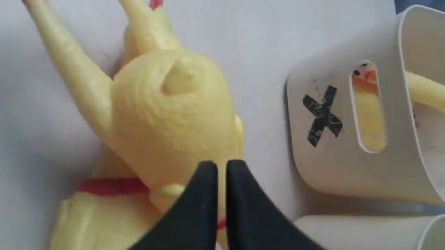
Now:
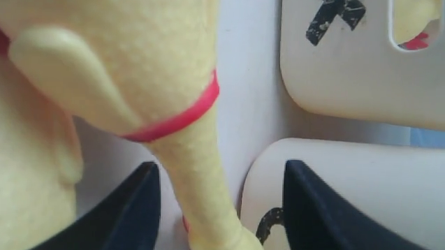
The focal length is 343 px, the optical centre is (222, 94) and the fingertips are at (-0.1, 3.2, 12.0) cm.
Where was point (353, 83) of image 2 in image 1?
[343, 173]
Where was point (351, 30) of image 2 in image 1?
[336, 137]
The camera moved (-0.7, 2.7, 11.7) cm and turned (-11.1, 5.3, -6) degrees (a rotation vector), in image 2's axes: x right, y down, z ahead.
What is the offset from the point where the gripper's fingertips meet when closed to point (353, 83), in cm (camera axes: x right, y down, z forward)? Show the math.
Match in image 1: (343, 173)
Lens distortion: small
With the camera's turn undone = (343, 173) rotated by (11.1, -5.3, 6) degrees = (301, 114)
Shift in x = 301 − 353 = -52 px
Pixels from centre = 301 − 222 = 79 px
Depth = (focal length × move right − pixels from centre × move ahead) ÷ shift = (343 × (-0.7) − 79 × 11.7) ÷ (-52) = (-240.1 − 924.3) ÷ (-52) = -1164.4 ÷ (-52) = 22.4 cm
Right of the camera = (x − centre x) × depth ÷ focal length = (353 − 222) × 22.4 ÷ 343 = 8.6 cm
Down from the camera = (y − centre y) × depth ÷ focal length = (83 − 94) × 22.4 ÷ 343 = -0.7 cm
Offset = (right, down, depth) − fingertips = (8.6, -0.7, 22.4) − (-0.1, 3.2, 12.0) = (8.7, -3.9, 10.4) cm
Between the fingers? no
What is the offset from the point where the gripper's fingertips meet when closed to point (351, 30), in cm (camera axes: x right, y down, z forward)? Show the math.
Match in image 1: (336, 137)
Lens distortion: small
With the camera's turn undone = (336, 137) rotated by (11.1, -5.3, 6) degrees = (299, 80)
Shift in x = 299 − 351 = -52 px
Pixels from centre = 299 − 222 = 77 px
Depth = (focal length × move right − pixels from centre × move ahead) ÷ shift = (343 × (-0.7) − 77 × 11.7) ÷ (-52) = (-240.1 − 900.9) ÷ (-52) = -1141 ÷ (-52) = 21.9 cm
Right of the camera = (x − centre x) × depth ÷ focal length = (351 − 222) × 21.9 ÷ 343 = 8.2 cm
Down from the camera = (y − centre y) × depth ÷ focal length = (30 − 94) × 21.9 ÷ 343 = -4.1 cm
Offset = (right, down, depth) − fingertips = (8.2, -4.1, 21.9) − (-0.1, 3.2, 12.0) = (8.3, -7.3, 9.9) cm
Between the fingers? no
